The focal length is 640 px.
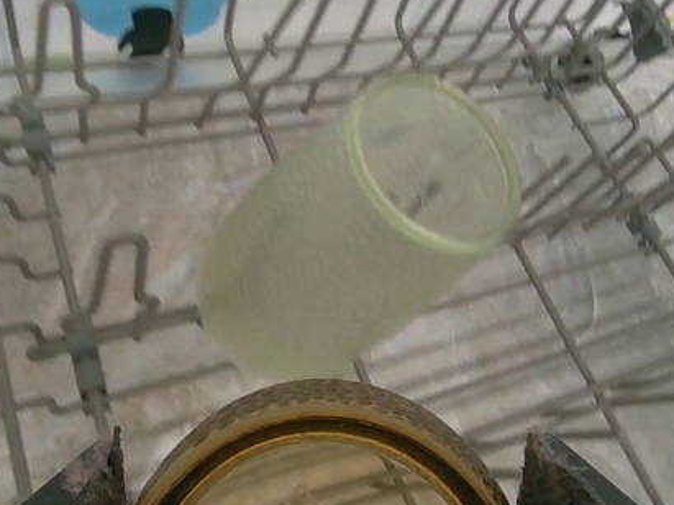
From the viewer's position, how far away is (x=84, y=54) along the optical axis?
0.382 m

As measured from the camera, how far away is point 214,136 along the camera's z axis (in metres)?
0.366

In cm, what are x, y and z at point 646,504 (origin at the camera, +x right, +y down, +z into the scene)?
(15.5, 12.6, 32.3)

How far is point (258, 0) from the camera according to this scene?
397 millimetres

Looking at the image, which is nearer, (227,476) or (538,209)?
(227,476)

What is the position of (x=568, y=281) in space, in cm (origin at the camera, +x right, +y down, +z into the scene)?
(13.6, 1.7, 38.3)

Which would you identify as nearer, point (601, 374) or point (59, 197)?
point (59, 197)

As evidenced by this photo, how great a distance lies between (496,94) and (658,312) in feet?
0.580

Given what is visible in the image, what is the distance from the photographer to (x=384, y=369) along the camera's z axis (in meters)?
0.321

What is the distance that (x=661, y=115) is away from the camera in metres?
0.493

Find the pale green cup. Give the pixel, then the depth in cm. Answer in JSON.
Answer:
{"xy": [341, 227], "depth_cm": 17.8}

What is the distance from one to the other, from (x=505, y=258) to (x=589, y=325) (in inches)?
2.37

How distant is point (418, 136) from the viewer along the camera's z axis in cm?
18.9

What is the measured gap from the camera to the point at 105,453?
8.7cm

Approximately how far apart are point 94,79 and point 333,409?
339mm

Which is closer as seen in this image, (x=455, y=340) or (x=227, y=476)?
(x=227, y=476)

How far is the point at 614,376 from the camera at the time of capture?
0.356 meters

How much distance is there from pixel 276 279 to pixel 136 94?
0.210m
